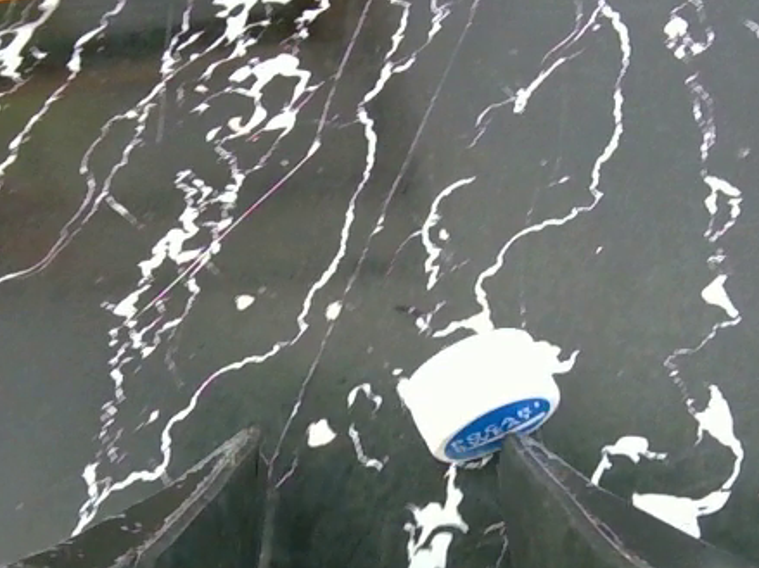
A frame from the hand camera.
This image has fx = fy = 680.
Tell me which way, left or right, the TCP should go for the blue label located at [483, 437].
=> Right.
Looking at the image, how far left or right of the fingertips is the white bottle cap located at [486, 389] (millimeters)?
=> Right 25 millimeters.
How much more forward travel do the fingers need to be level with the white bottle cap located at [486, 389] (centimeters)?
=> 1.5 centimeters.
